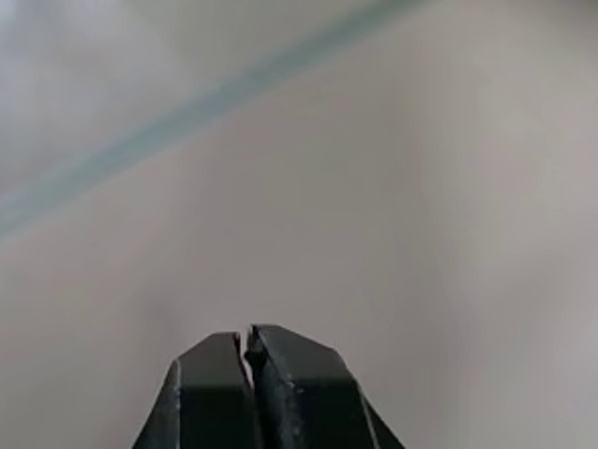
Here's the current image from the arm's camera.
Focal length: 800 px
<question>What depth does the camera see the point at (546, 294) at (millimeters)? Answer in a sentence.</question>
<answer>The point at (546, 294) has a depth from the camera of 138 mm.</answer>
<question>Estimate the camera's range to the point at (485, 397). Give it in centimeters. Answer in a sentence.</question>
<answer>Along the camera's viewing axis, the point at (485, 397) is 12.3 cm out.</answer>
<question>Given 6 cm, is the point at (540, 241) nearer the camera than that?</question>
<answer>nope</answer>
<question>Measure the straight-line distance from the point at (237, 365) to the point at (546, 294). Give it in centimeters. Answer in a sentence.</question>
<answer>The distance from the point at (237, 365) to the point at (546, 294) is 7.5 cm.</answer>
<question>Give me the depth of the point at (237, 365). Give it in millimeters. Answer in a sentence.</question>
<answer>The distance between the lens and the point at (237, 365) is 80 mm.</answer>
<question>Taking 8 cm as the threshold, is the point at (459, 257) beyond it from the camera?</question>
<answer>yep</answer>
